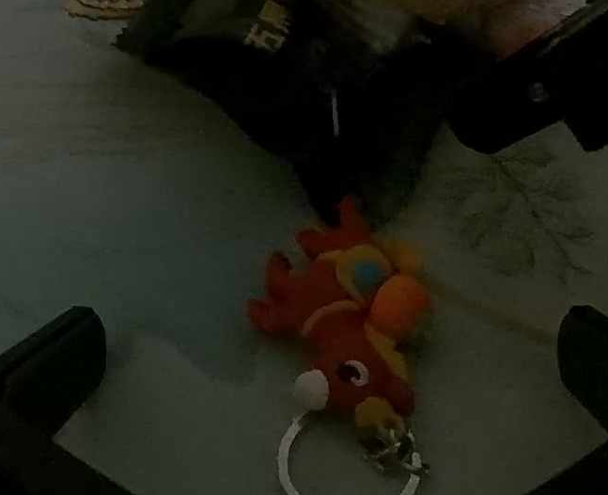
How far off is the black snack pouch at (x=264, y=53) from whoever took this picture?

15.2 centimetres

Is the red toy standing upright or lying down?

Lying on its side.

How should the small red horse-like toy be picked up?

Grip its body gently, avoiding the ring.

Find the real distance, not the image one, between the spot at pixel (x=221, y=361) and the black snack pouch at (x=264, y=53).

6.9 centimetres

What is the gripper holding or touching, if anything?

The gripper does not appear to be holding anything.

